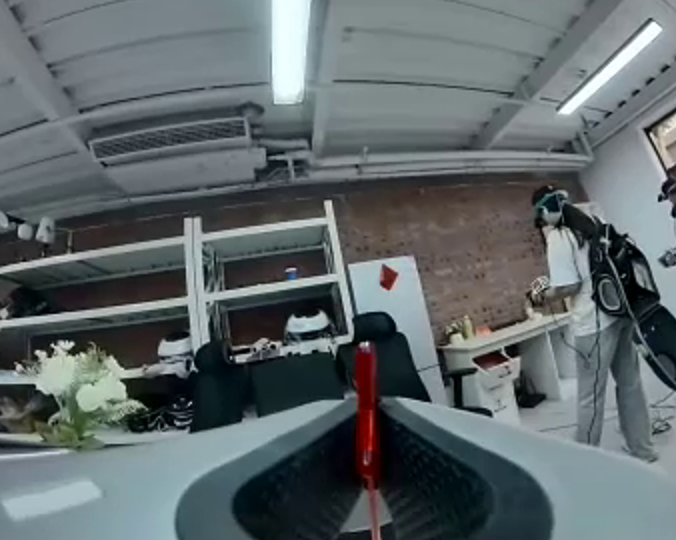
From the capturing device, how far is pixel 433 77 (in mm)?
2100

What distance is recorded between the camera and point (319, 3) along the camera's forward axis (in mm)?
1331

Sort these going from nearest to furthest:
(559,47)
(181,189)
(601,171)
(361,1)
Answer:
(361,1) < (559,47) < (181,189) < (601,171)

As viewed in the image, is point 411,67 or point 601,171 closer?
point 411,67

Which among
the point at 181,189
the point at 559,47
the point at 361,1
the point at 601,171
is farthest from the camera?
the point at 601,171

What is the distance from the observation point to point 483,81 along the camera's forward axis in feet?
7.061

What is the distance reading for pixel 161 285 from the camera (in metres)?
2.414

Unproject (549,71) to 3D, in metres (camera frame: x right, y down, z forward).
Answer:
(1.734, -1.677, 1.864)

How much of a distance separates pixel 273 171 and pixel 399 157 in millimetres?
1165

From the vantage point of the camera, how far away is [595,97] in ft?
7.608

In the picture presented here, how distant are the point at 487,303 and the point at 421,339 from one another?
1205mm

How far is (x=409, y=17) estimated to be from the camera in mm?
1543

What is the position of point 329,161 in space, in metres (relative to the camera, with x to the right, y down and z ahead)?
(-0.089, -0.931, 2.497)

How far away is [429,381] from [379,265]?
867mm

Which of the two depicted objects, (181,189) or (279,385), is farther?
(181,189)

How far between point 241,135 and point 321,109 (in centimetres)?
62.8

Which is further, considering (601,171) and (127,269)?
(601,171)

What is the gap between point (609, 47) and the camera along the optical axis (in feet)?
5.344

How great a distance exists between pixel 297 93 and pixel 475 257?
225.7cm

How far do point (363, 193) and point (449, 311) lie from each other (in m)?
1.414

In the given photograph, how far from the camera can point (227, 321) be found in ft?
7.781

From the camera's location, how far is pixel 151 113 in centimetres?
200.0

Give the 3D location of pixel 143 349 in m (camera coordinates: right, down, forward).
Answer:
(-1.581, 0.643, 2.250)
